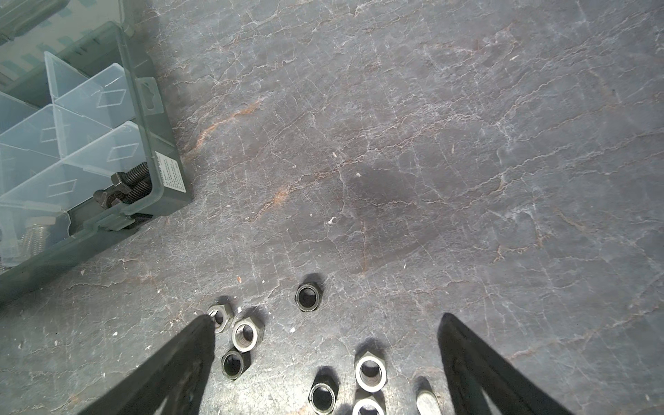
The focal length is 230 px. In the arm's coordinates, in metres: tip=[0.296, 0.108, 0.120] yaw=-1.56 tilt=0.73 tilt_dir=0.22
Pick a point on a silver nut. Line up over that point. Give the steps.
Silver nut: pixel (247, 329)
Where the gripper would land: (347, 293)
Offset right in the image ≈ -0.088 m
Offset up in the image ≈ -0.029 m
Image right, in the arm's axes = (cos(yaw), sin(yaw)) = (cos(-1.56), sin(-1.56)) = (0.011, -1.000)
Image up, in the arm's axes = (-sin(yaw), cos(yaw)) = (1.000, 0.011)
Move = offset right × image right + offset up × image up = -0.088 × (0.011, -1.000) + (-0.029) × (1.000, 0.011) = (-0.030, 0.088) m
Target = tip + move = (0.296, 0.108) + (-0.030, 0.088) = (0.266, 0.196) m
Distance to move = √((-0.030)² + 0.088²) = 0.093 m
Lined up already (within 0.02 m)? 0.093 ≥ 0.02, so no
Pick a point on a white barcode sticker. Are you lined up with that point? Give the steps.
White barcode sticker: pixel (169, 169)
Where the gripper would land: (347, 293)
Offset right in the image ≈ -0.162 m
Offset up in the image ≈ 0.105 m
Image right, in the arm's axes = (cos(yaw), sin(yaw)) = (cos(-1.56), sin(-1.56)) = (0.011, -1.000)
Image up, in the arm's axes = (-sin(yaw), cos(yaw)) = (1.000, 0.011)
Move = offset right × image right + offset up × image up = -0.162 × (0.011, -1.000) + 0.105 × (1.000, 0.011) = (0.103, 0.163) m
Target = tip + move = (0.296, 0.108) + (0.103, 0.163) = (0.399, 0.271) m
Distance to move = √(0.103² + 0.163²) = 0.193 m
Lined up (within 0.02 m)? 0.193 ≥ 0.02, so no
